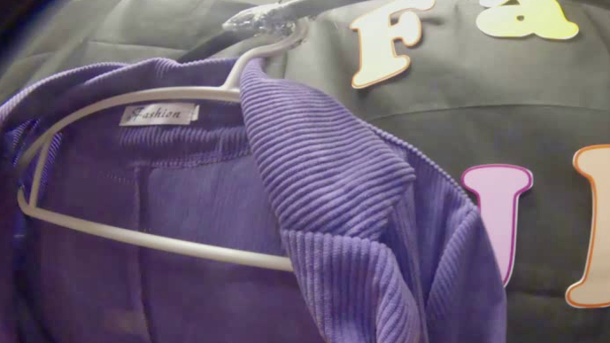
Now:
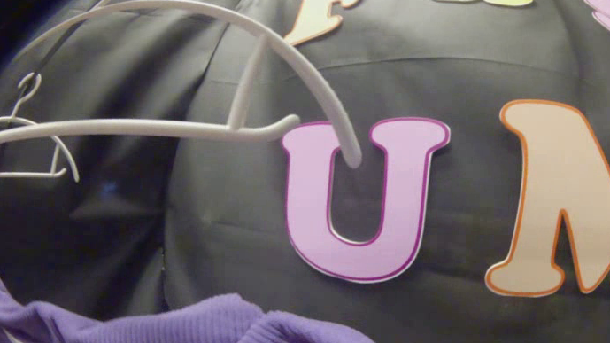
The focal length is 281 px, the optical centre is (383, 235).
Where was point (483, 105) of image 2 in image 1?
[554, 147]
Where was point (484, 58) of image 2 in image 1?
[550, 101]
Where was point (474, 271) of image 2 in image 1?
[556, 290]
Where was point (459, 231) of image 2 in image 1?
[543, 259]
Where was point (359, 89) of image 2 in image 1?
[443, 136]
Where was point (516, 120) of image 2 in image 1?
[586, 166]
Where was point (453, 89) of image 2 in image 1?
[529, 134]
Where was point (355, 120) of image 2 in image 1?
[445, 166]
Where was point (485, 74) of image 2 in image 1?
[554, 118]
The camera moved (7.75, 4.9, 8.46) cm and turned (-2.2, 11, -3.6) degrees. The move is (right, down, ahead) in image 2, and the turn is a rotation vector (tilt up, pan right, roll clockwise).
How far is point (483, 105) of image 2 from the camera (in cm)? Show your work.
Match in image 1: (554, 147)
Lens distortion: too large to triangulate
Depth: about 35.0 cm
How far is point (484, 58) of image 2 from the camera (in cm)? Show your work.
Match in image 1: (550, 101)
Lens distortion: too large to triangulate
Depth: about 34.5 cm
